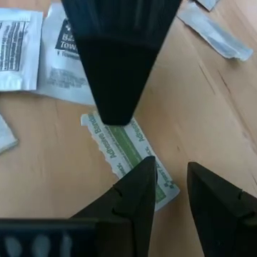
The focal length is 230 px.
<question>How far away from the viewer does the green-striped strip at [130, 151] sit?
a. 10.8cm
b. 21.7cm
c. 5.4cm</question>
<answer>a. 10.8cm</answer>
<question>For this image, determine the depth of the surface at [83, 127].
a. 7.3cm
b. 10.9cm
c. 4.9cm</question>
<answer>b. 10.9cm</answer>
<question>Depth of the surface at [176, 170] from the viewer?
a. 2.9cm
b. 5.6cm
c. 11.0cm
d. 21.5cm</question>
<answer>c. 11.0cm</answer>
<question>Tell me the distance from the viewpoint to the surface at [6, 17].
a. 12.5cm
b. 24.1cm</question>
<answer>a. 12.5cm</answer>
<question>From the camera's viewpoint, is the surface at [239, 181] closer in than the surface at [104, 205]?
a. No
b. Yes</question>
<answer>a. No</answer>
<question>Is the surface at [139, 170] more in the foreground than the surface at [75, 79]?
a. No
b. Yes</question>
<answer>b. Yes</answer>
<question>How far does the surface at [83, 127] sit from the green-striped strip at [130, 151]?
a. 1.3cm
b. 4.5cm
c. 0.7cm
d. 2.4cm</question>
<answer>d. 2.4cm</answer>
